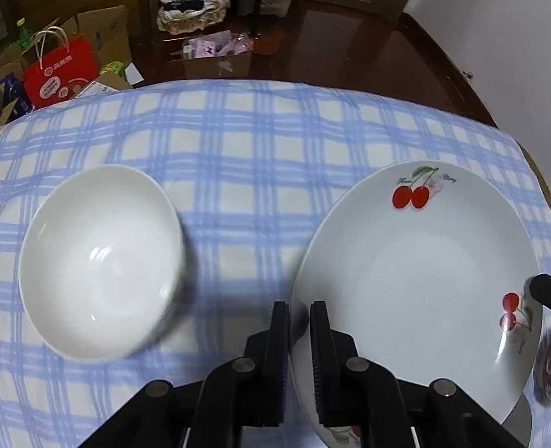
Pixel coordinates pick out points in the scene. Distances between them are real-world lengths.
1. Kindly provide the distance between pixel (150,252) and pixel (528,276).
Roughly 286 mm.
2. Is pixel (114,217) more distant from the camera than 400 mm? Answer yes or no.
no
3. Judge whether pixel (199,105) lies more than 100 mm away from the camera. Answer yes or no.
yes
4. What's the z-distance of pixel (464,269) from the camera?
It's 159 mm away.
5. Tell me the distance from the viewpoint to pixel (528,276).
Depth: 138 mm.
